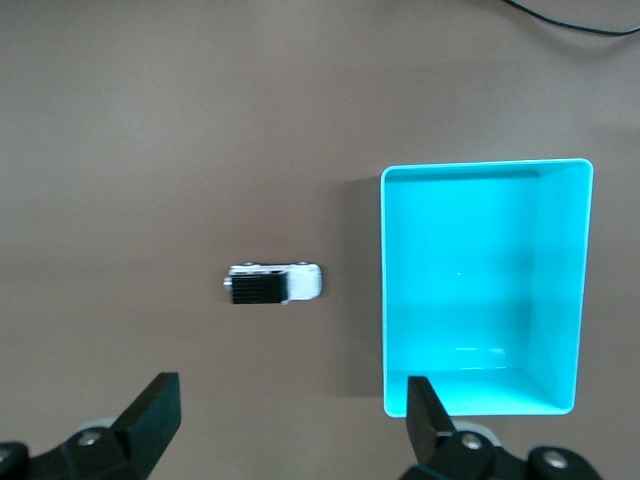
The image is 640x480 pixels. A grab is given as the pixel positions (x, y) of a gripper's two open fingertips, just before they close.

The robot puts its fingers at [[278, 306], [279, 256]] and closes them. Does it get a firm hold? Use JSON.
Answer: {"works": true}

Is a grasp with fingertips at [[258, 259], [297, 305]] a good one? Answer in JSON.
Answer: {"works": true}

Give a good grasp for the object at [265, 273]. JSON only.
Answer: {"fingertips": [[262, 253], [284, 310]]}

